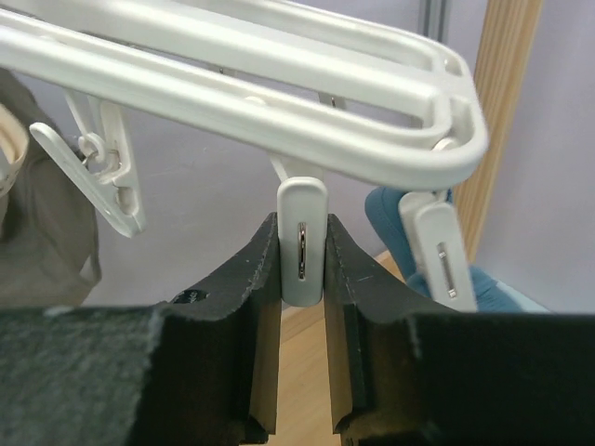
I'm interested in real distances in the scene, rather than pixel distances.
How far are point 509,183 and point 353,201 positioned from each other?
225 millimetres

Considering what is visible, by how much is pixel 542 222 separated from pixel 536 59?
19.5 cm

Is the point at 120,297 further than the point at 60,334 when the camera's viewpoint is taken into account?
Yes

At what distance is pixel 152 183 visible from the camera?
41.8 cm

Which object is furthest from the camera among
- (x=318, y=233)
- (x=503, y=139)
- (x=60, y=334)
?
(x=503, y=139)

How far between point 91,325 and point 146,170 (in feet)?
1.332

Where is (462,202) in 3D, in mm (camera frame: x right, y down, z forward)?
(190, -28, 415)

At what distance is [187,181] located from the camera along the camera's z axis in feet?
1.444

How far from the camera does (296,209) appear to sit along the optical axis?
0.109m

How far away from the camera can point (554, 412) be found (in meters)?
0.035

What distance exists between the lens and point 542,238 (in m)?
0.465

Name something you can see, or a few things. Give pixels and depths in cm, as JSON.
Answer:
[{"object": "dangling clip", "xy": [302, 199], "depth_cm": 10.8}]

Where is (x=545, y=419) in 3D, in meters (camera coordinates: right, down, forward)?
(0.024, 0.019, 0.035)

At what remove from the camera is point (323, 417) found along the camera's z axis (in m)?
0.481

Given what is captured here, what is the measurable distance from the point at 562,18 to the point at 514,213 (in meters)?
0.228

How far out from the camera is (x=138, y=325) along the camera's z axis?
1.48 inches

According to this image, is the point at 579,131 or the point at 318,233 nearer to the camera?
the point at 318,233

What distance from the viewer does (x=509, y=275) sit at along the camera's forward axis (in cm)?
52.3
